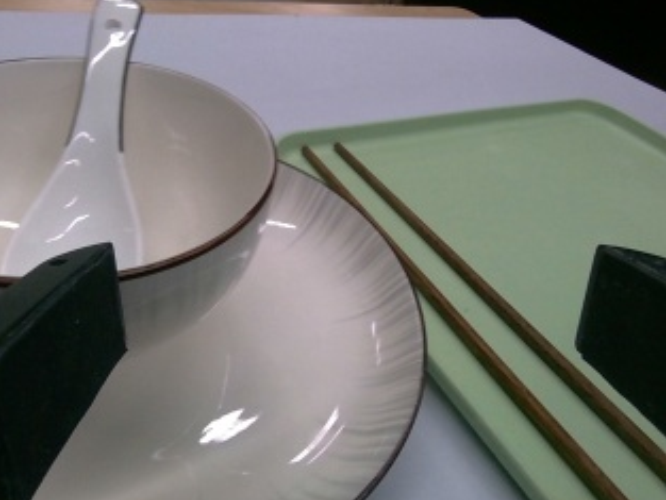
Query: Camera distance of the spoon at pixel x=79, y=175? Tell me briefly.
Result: The depth is 152 millimetres.
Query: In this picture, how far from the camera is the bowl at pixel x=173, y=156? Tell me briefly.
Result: I'd estimate 166 millimetres.
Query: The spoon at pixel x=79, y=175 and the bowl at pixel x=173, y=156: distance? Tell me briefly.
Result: It comes to 32 millimetres.
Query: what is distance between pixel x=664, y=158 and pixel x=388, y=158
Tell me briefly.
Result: It's about 282 millimetres.
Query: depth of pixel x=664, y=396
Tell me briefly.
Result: That's 75 millimetres.
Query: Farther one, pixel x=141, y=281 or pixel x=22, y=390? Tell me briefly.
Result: The more distant is pixel x=141, y=281.
